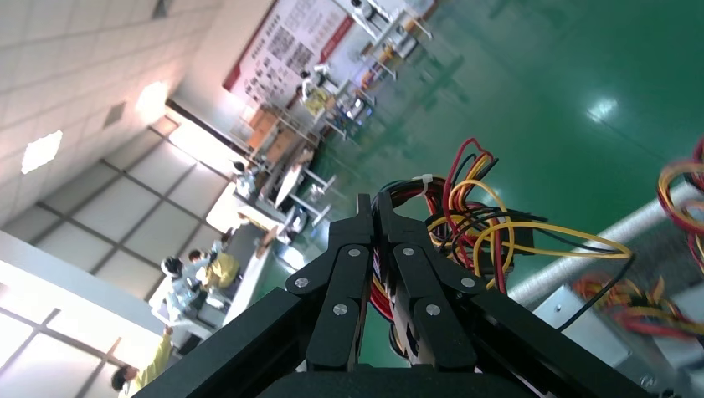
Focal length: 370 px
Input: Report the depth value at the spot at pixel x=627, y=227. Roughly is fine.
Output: About 55 cm.
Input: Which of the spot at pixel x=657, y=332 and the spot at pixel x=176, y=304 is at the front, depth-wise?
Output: The spot at pixel x=657, y=332.
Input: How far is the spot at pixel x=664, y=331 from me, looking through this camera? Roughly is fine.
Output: I'd estimate 37 cm.
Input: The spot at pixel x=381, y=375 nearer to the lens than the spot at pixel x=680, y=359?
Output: yes
